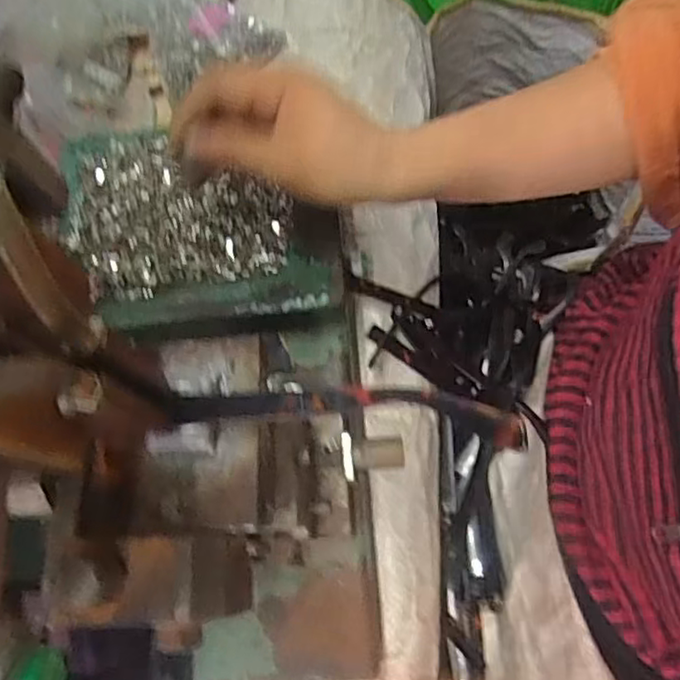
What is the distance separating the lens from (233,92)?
0.371 metres

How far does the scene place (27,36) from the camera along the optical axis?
652mm

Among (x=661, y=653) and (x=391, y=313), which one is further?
(x=391, y=313)

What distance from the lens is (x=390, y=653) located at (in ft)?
1.372

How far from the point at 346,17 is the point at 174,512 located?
721 mm

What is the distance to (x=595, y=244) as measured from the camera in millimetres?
822

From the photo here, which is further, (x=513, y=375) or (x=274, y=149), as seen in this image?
(x=513, y=375)

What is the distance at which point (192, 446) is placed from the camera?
10.06 inches

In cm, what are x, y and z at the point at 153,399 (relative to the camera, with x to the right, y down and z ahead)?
(-7.3, 2.3, 24.7)

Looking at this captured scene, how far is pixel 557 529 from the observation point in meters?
0.414

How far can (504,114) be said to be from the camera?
1.246 ft

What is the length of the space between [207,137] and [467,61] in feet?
1.551

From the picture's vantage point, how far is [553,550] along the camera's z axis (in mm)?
417

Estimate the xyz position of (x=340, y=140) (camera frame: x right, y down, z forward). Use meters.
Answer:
(0.000, -0.120, 0.380)

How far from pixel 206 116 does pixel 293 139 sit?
5.3 cm

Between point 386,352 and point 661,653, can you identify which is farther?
point 386,352

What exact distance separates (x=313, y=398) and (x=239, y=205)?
264 millimetres

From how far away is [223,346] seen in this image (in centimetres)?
27.4

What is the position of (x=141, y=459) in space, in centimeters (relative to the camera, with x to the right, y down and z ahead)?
(-8.2, 4.9, 26.3)

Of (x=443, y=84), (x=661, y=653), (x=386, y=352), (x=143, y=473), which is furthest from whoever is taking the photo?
(x=443, y=84)

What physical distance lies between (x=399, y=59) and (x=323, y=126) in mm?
446

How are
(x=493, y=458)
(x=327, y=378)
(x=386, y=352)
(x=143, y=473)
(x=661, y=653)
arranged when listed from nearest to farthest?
(x=143, y=473)
(x=661, y=653)
(x=327, y=378)
(x=386, y=352)
(x=493, y=458)

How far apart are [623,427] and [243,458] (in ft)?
0.706
